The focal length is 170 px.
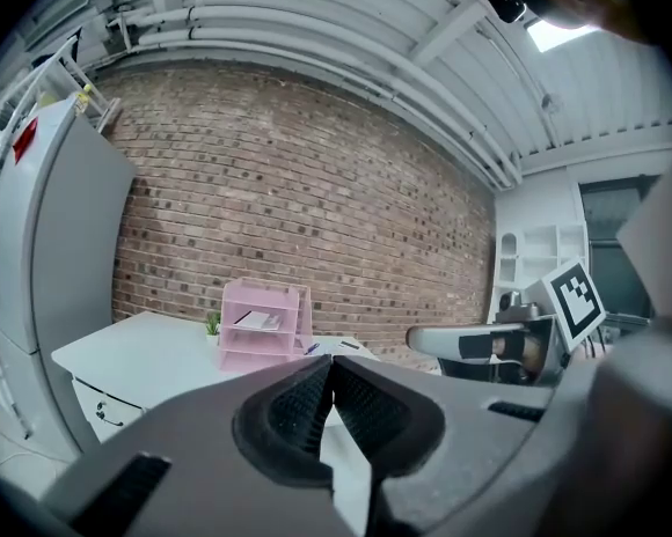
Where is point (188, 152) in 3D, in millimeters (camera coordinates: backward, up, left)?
(-668, 644, 798)

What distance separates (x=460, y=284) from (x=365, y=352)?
130.4cm

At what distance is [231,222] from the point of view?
0.790 m

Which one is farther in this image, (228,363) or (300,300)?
(300,300)

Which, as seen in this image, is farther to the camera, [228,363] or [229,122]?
[229,122]

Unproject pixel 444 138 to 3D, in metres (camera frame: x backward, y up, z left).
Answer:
(-1.338, 1.280, -1.074)

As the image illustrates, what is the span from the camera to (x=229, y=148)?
29.79 inches

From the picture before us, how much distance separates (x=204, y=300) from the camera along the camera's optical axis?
74.7 cm

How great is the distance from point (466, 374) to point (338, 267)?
89.4cm

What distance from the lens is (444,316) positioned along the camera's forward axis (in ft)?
4.630

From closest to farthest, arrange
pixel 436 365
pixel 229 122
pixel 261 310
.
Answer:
1. pixel 261 310
2. pixel 229 122
3. pixel 436 365

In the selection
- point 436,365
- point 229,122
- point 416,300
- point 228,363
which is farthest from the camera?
point 436,365

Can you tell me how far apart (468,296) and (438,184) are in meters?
1.156

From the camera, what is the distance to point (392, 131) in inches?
45.85

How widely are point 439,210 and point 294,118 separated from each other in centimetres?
131.3

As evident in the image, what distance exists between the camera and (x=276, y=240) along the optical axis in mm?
881

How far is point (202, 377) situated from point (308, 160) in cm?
113.3

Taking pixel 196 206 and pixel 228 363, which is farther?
pixel 196 206

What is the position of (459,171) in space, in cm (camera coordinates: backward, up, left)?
(-151.1, 102.5, -131.4)

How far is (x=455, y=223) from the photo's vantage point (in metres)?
1.452

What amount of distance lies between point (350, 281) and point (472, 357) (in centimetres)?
93.2

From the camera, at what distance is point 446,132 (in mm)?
1213

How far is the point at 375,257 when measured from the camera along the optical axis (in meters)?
1.111
